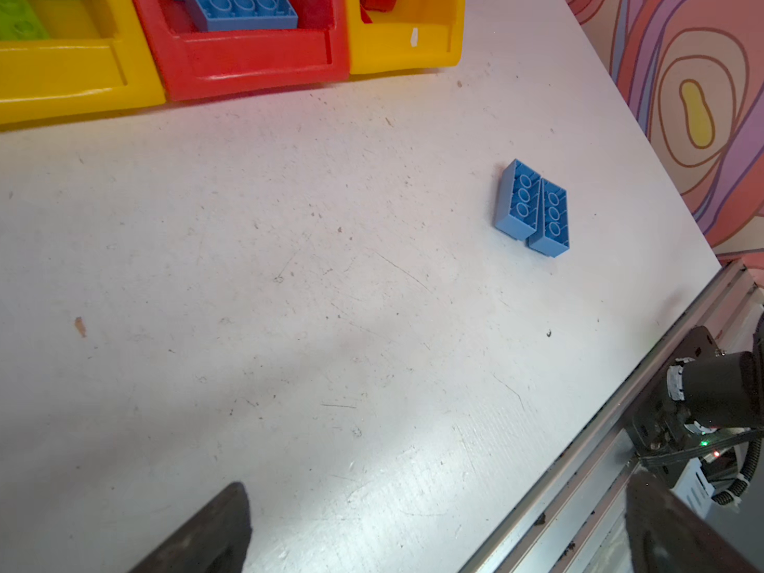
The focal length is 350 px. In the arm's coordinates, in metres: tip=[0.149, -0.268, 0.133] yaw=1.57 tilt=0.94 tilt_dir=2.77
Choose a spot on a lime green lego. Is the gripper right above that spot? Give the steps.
Lime green lego: pixel (5, 22)
Going straight down, the gripper lands at: (317, 481)
Error right in the picture ≈ -0.180 m
Error up in the picture ≈ 0.201 m
Picture right, in the arm's axes = (cos(yaw), sin(yaw)) = (cos(1.57), sin(1.57)) = (0.001, 1.000)
Picture up, in the arm's axes = (-sin(yaw), cos(yaw)) = (-1.000, 0.001)
Move = error right × picture right + error up × picture up = -0.180 × (0.001, 1.000) + 0.201 × (-1.000, 0.001) = (-0.201, -0.180) m
Goal = tip + move = (0.149, -0.268) + (-0.201, -0.180) = (-0.052, -0.448) m
Distance to move = √((-0.201)² + (-0.180)²) = 0.270 m
Lined up (within 0.02 m)? 0.270 ≥ 0.02, so no
